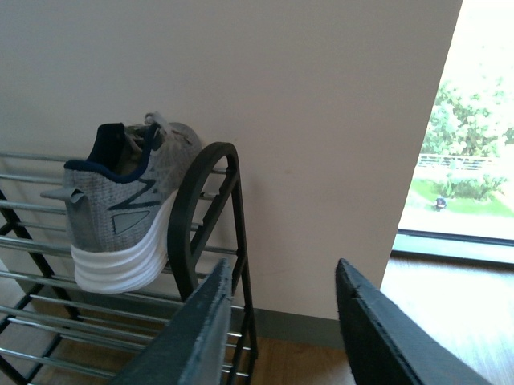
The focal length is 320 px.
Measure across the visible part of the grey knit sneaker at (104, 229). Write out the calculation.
Real size ≈ 16.7 cm
Endpoints: (86, 290), (137, 126)
Size in the image = sqrt((137 - 86)^2 + (290 - 126)^2) = 172 px
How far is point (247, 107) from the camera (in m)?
0.435
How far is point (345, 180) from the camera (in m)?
0.480
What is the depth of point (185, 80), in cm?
42.8
